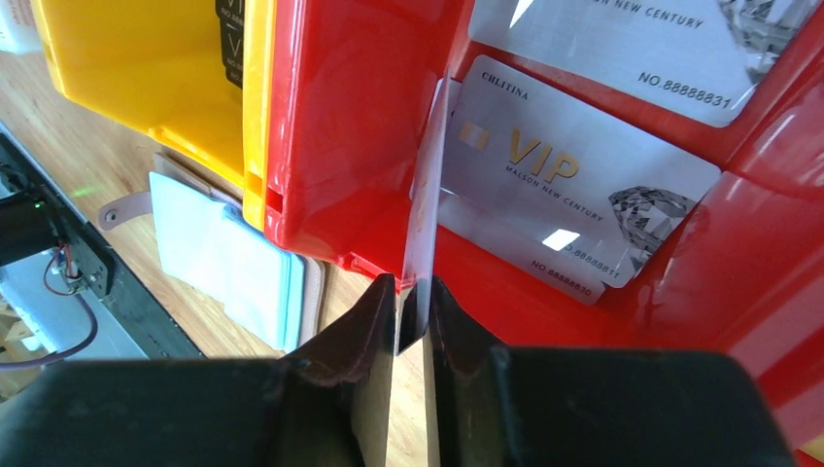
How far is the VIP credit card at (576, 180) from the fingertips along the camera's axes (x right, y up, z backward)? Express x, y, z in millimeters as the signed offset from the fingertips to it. (66, 36, 2)
